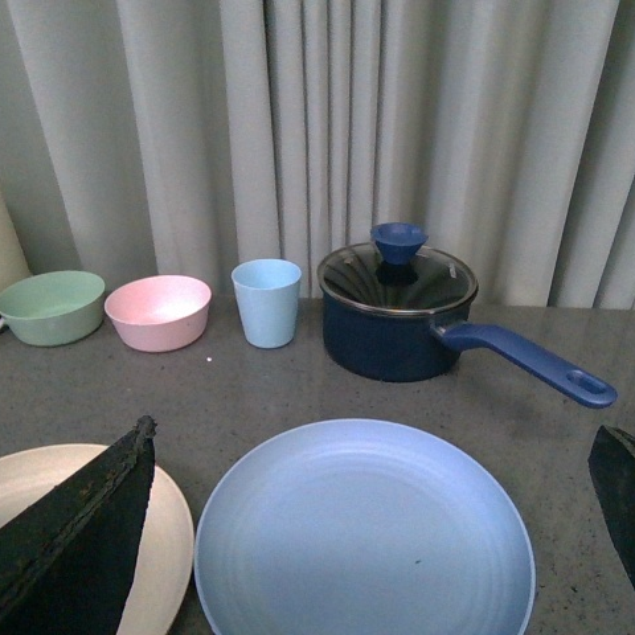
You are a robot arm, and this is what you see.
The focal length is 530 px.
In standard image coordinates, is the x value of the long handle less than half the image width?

no

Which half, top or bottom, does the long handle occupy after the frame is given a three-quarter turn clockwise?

top

